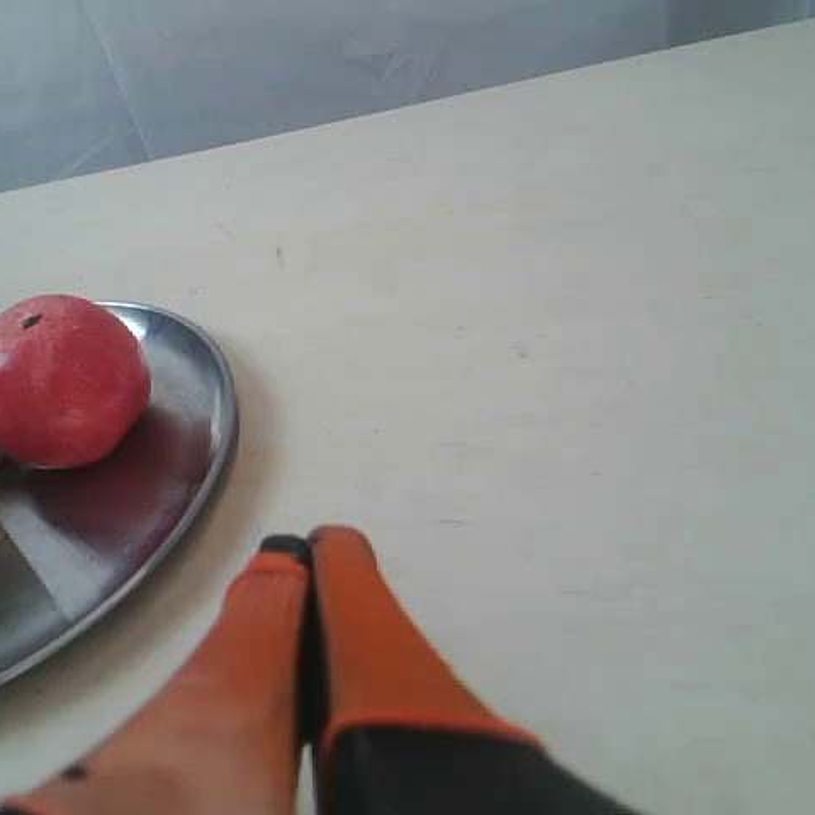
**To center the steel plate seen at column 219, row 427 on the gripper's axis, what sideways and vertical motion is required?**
left 4.2 cm and down 9.2 cm

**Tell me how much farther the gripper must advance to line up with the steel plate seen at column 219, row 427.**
26.8 cm

